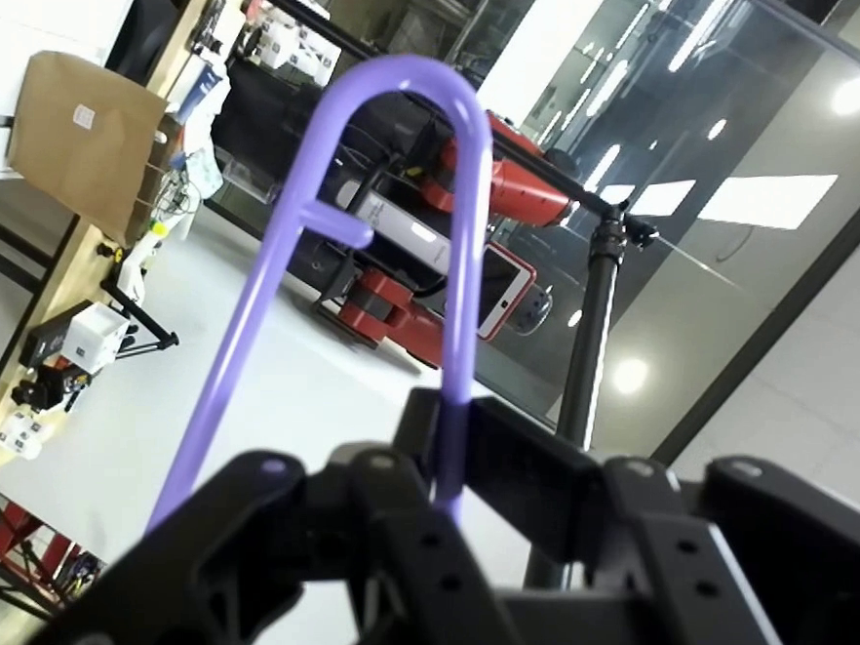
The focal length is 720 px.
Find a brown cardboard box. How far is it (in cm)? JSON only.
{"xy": [86, 113], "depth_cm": 130.8}
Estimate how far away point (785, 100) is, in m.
3.554
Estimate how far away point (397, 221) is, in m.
2.241
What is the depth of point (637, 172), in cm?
447.0
